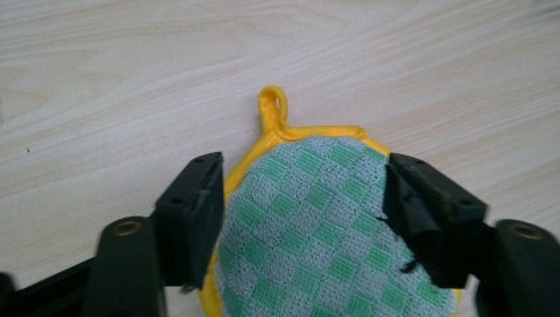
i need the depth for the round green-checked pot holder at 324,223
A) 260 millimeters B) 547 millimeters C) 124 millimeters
C

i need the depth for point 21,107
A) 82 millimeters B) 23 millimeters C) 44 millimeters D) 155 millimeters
D

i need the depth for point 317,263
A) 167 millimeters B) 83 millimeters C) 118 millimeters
C

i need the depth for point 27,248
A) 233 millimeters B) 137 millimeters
B

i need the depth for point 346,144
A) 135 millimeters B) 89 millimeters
A

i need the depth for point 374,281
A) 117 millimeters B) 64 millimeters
A

